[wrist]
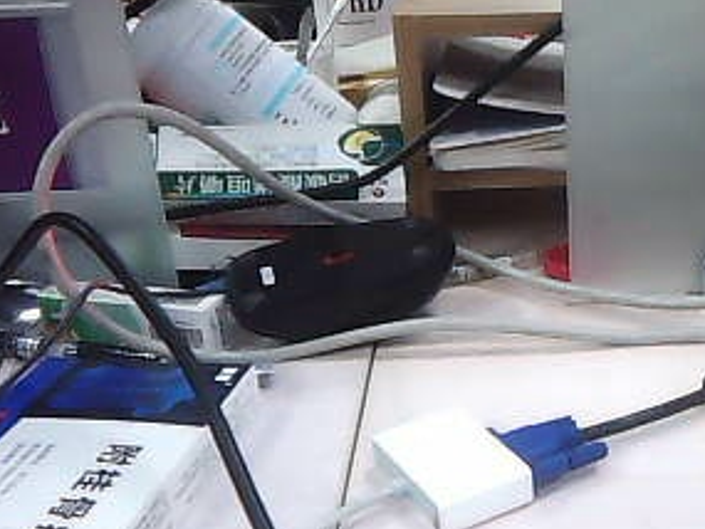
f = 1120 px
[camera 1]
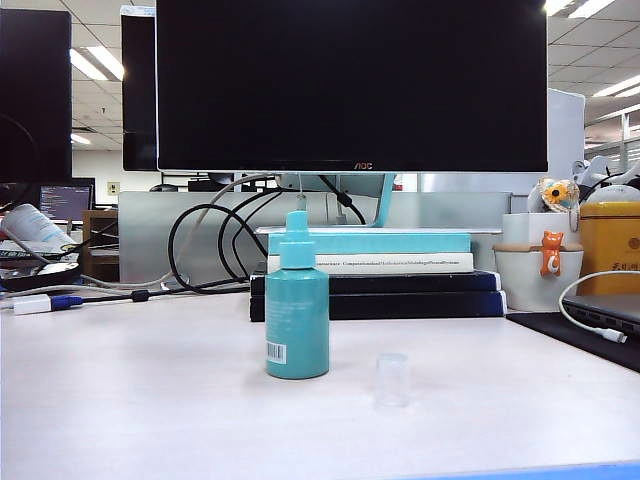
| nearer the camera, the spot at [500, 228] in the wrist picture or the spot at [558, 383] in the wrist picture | the spot at [558, 383] in the wrist picture |
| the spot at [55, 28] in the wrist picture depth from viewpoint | 0.507 metres |
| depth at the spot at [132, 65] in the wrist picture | 0.520 metres |
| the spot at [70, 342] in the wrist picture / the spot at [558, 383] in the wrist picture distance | 0.214 metres |
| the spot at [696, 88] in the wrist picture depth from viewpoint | 0.503 metres |
